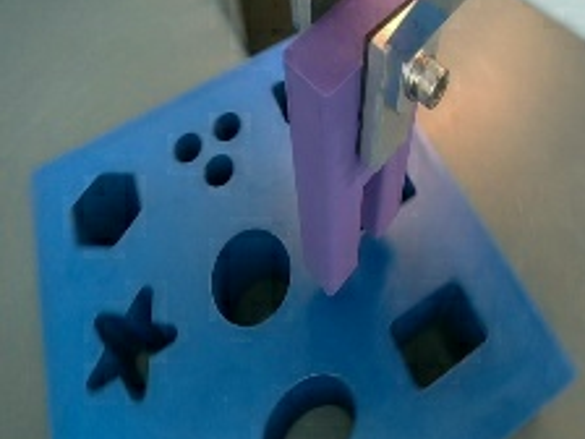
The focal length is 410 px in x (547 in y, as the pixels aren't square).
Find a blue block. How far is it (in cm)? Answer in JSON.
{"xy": [171, 241], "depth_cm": 23.2}
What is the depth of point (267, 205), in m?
0.24
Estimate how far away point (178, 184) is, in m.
0.25
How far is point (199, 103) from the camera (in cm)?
27.6
